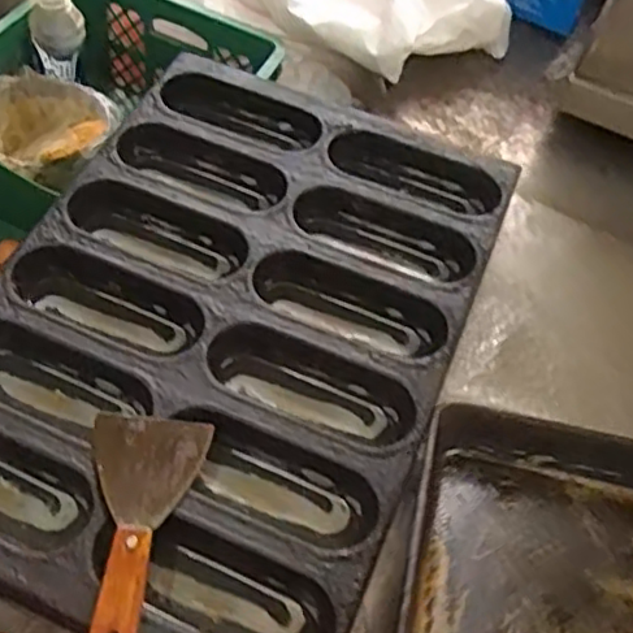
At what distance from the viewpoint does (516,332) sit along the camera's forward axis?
77.0cm

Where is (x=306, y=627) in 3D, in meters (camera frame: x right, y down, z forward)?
(-0.008, 0.232, 0.558)

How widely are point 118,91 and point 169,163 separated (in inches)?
16.47

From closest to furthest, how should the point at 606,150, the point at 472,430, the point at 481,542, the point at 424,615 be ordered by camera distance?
the point at 424,615 < the point at 481,542 < the point at 472,430 < the point at 606,150

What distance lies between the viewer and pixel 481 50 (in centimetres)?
106.5

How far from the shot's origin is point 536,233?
86.2 centimetres

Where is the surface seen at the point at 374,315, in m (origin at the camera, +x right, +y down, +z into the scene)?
(0.054, 0.000, 0.738)

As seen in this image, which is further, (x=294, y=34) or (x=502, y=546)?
(x=294, y=34)

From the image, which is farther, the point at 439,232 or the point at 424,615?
the point at 439,232

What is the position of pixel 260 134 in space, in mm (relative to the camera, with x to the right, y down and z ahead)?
(-64, -201, 866)

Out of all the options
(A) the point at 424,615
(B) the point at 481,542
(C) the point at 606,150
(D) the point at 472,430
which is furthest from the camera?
(C) the point at 606,150

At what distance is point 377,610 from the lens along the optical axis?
0.588 metres

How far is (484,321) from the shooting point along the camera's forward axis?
0.774m

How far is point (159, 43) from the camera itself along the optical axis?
3.636 ft

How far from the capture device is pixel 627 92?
38.21 inches

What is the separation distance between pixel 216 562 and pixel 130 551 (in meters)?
0.083

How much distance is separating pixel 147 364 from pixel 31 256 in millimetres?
165

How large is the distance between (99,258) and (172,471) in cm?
23.1

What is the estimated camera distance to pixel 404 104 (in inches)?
39.76

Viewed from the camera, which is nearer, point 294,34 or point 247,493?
point 247,493

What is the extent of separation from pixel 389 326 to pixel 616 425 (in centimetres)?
22.4

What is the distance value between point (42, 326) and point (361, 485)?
0.306 metres

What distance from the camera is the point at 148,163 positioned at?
818 mm
